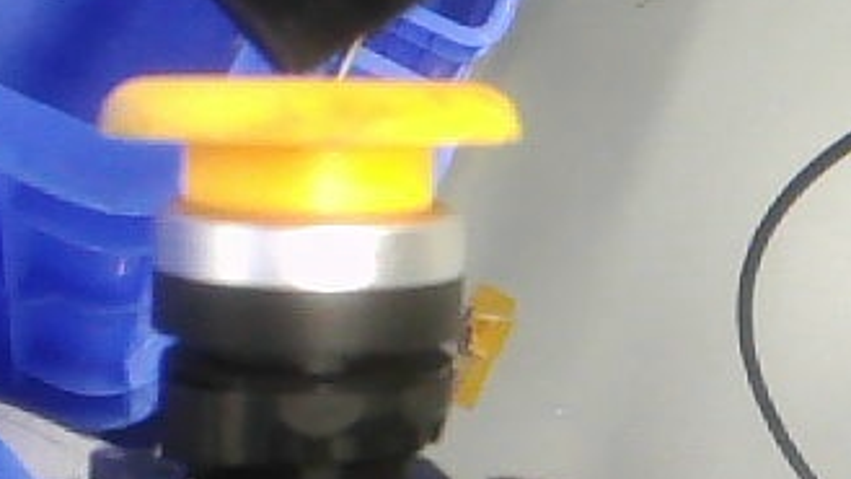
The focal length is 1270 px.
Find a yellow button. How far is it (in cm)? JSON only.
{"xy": [283, 146], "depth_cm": 10.5}
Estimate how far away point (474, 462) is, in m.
1.210
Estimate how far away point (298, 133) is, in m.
0.103
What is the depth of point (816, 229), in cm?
135.2
